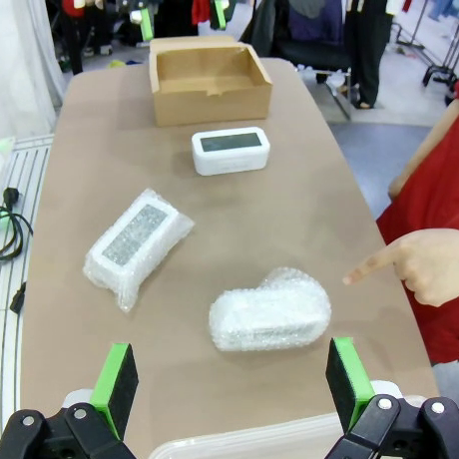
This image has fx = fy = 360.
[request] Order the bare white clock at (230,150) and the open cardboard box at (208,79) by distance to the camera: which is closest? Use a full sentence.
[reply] Depth-wise, of the bare white clock at (230,150) and the open cardboard box at (208,79), the nearer is the bare white clock.
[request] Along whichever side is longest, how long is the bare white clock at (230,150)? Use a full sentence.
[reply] At full length, the bare white clock at (230,150) measures close to 139 mm.
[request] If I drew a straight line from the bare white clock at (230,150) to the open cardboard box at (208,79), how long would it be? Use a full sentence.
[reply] Going straight from the bare white clock at (230,150) to the open cardboard box at (208,79) covers 316 mm.
